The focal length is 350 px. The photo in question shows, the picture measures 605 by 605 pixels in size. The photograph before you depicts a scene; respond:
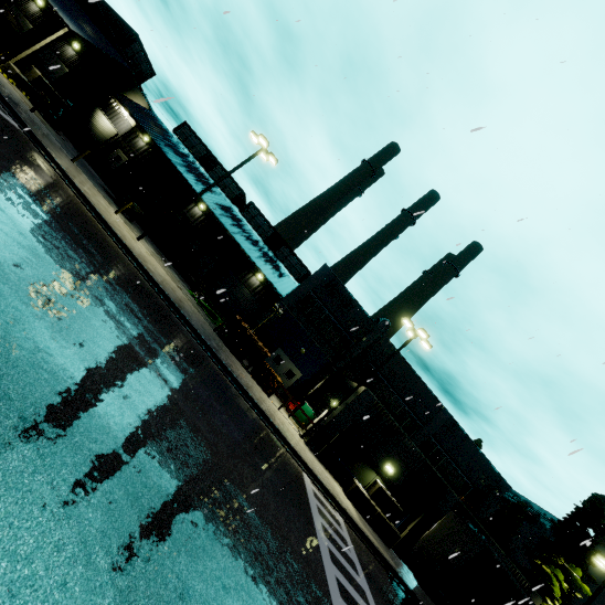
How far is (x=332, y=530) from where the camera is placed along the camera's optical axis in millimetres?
13113

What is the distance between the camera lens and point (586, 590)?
23.1m

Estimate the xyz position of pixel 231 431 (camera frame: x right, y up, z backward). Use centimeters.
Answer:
(-219, -398, -1107)

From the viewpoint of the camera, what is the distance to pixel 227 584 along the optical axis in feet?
17.4

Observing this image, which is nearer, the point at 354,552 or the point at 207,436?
the point at 207,436

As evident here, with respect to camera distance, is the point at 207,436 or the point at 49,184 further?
the point at 49,184

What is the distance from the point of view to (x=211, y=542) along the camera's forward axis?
5.73 metres

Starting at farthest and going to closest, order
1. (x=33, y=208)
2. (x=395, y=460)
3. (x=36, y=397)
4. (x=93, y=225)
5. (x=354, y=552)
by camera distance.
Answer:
(x=395, y=460)
(x=93, y=225)
(x=354, y=552)
(x=33, y=208)
(x=36, y=397)

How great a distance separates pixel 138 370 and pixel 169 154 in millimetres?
29783

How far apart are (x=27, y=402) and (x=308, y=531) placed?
351 inches

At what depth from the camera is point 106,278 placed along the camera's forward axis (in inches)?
444

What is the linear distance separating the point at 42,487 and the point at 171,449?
10.4ft

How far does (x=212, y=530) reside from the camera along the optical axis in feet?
19.8

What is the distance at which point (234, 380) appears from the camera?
16779mm

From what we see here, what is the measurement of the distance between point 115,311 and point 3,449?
647 centimetres

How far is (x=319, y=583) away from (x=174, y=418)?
5188 millimetres

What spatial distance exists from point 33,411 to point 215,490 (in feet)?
13.1

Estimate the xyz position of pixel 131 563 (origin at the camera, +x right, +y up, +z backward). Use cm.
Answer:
(-192, -295, -408)

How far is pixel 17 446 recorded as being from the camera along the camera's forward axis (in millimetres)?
3894

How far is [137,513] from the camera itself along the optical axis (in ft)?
15.6

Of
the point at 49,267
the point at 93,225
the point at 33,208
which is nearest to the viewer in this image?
the point at 49,267

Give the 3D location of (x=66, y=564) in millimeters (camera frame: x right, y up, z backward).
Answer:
(-2210, -2464, -3414)

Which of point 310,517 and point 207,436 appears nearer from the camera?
point 207,436
